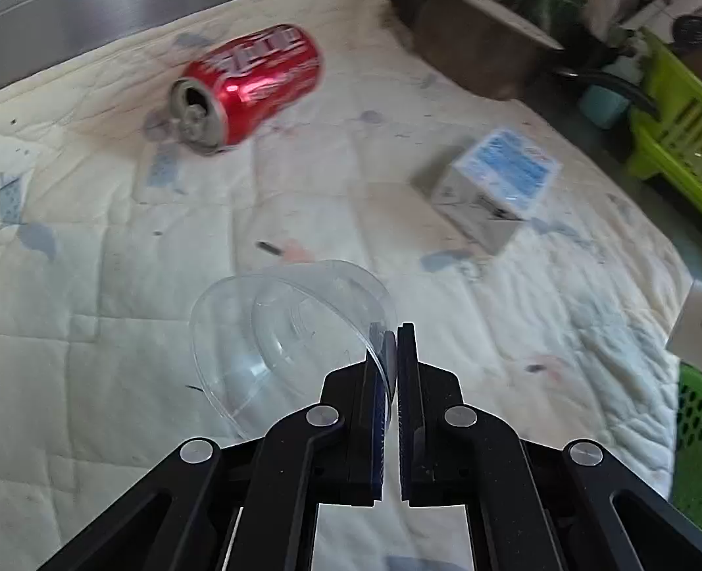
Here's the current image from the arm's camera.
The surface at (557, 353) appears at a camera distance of 0.25 m.
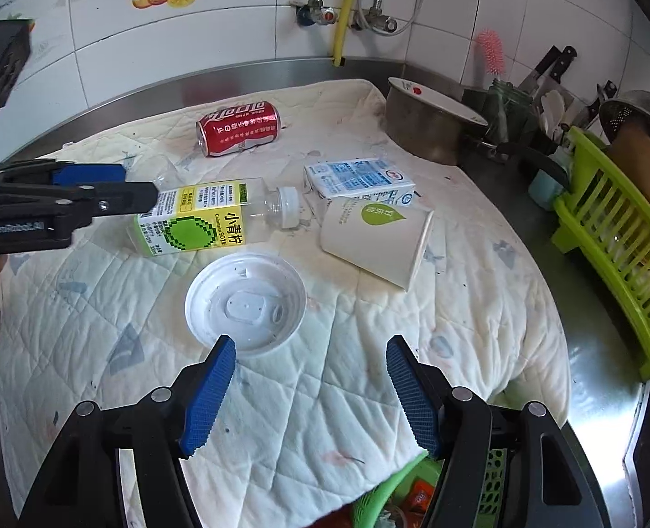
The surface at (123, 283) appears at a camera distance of 0.22 m.
